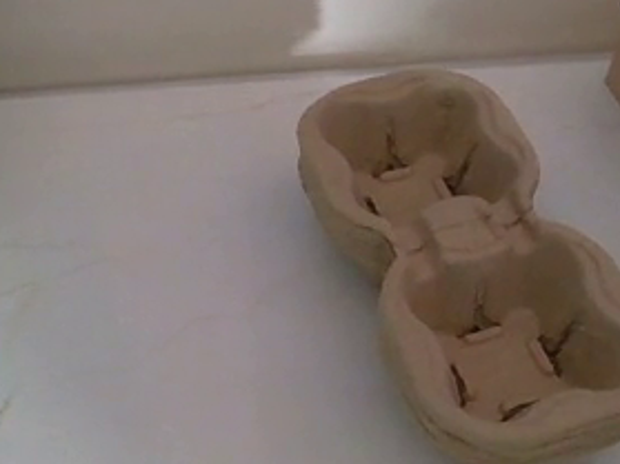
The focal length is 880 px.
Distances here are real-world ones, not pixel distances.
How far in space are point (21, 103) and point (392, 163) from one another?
0.798 ft

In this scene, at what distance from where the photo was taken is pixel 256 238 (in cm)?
47.8

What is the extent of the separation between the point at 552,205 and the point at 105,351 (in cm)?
25.8

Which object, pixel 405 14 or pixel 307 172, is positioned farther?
pixel 405 14

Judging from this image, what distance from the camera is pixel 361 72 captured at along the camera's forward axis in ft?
1.943

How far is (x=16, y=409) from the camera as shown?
0.405 meters

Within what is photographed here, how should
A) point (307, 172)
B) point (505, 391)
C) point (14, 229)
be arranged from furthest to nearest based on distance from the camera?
point (14, 229), point (307, 172), point (505, 391)

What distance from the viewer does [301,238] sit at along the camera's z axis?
479 mm

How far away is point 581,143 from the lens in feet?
1.743

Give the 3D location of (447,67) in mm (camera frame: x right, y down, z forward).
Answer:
(92, -109, 599)

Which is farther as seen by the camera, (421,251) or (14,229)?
(14,229)

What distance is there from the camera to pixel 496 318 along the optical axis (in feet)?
1.339

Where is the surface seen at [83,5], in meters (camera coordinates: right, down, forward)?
(-0.141, -0.140, 0.546)

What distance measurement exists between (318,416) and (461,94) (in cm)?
18.0

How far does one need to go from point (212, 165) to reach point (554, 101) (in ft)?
0.713

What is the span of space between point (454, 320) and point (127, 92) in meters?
0.273

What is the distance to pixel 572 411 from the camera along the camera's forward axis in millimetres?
333

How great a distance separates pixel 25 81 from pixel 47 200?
0.412 ft

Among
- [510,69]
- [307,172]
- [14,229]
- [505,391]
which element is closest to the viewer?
[505,391]

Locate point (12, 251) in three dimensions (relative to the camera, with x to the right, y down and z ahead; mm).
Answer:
(-162, 11, 469)

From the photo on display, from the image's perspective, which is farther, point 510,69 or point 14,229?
point 510,69

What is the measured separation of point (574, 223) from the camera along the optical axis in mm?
489

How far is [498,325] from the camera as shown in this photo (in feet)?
1.344
